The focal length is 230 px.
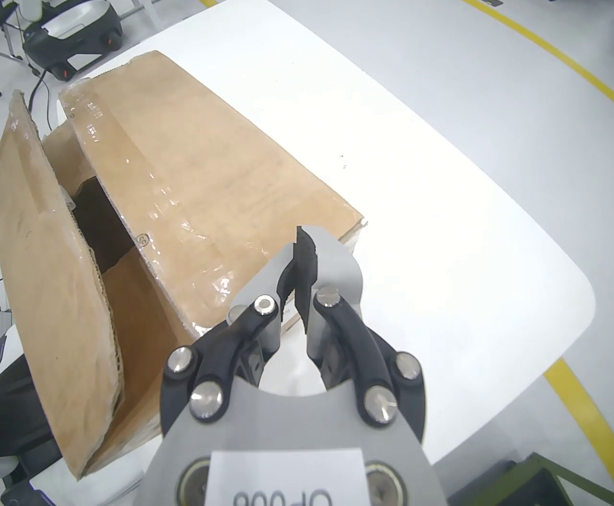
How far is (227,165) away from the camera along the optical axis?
171mm

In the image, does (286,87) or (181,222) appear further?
(286,87)

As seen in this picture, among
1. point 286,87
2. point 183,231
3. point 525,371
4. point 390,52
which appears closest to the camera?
point 183,231

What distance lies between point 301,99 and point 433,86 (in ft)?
4.007

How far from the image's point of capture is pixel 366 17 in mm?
1431

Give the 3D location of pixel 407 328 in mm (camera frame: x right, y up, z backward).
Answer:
(131, -98, -265)

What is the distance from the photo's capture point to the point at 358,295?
0.093 m

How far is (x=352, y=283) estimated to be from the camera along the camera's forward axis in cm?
9.4

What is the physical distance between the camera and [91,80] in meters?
0.224

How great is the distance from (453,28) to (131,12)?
2.543 m

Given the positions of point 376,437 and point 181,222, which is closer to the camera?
point 376,437

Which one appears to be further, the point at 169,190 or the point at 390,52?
the point at 390,52

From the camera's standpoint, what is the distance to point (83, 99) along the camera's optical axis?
209mm

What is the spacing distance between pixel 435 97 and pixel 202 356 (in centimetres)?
155.6

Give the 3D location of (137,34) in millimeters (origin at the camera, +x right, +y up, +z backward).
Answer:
(-1220, 1653, -1656)

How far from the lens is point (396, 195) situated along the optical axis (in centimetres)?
32.3

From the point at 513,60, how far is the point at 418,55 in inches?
22.34

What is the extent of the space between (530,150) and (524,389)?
130.9 cm

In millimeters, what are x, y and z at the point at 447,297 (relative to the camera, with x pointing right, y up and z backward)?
(185, -63, -270)

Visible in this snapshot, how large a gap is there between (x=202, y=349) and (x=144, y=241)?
0.105 meters

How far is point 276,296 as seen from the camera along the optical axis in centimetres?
9.2

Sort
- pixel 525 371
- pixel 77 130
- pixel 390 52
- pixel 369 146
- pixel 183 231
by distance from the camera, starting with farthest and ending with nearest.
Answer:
1. pixel 390 52
2. pixel 369 146
3. pixel 525 371
4. pixel 77 130
5. pixel 183 231

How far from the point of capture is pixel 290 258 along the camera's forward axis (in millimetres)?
113
